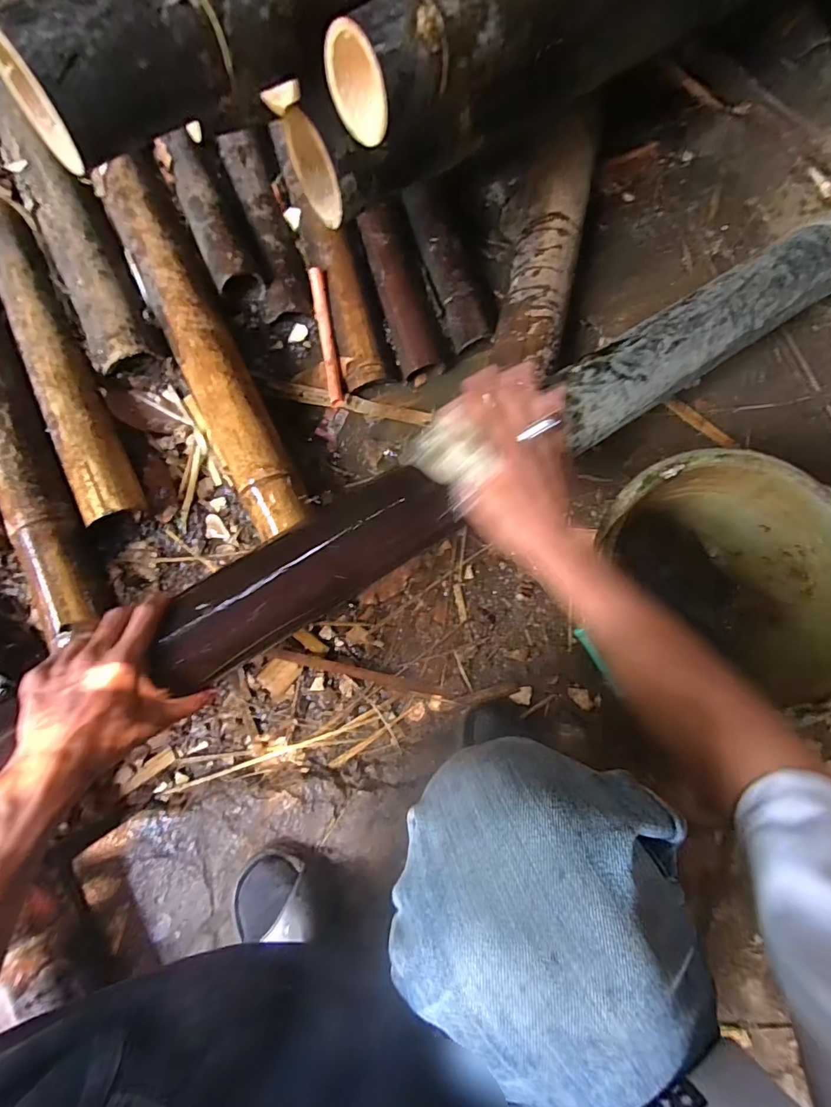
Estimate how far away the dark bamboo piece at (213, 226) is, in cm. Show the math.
Edge pixels: (177, 131), (251, 303)
True size ≈ 25.3 cm
Apparent size = √((251 - 177)² + (303 - 131)²) = 187 px
Focal length ≈ 470 px
Depth = focal length × true size / apparent size = 470 × 25.3 / 187 = 63.6 cm
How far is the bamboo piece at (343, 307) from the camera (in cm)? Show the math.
Edge pixels: (308, 207), (362, 387)
True size ≈ 26.8 cm
Apparent size = √((362 - 308)² + (387 - 207)²) = 188 px
Depth = focal length × true size / apparent size = 470 × 26.8 / 188 = 67.0 cm
